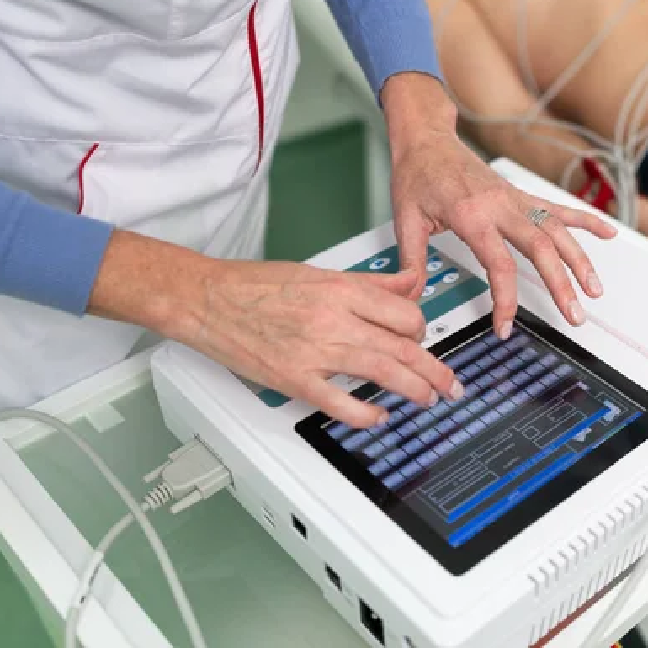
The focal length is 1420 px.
Question: How long would a straight line from the ecg machine screen seen at column 492, row 438 to the cable connector seen at column 187, row 478 be, in inches?
Answer: 6.3 inches

Question: Tell me the distance between the point at column 630, row 551 and the point at column 27, row 480. Measure in inches.
Answer: 12.6 inches

Question: Tell me the distance from the viewpoint to the cable connector seen at column 187, row 478. Measure in inches.
Answer: 28.9 inches

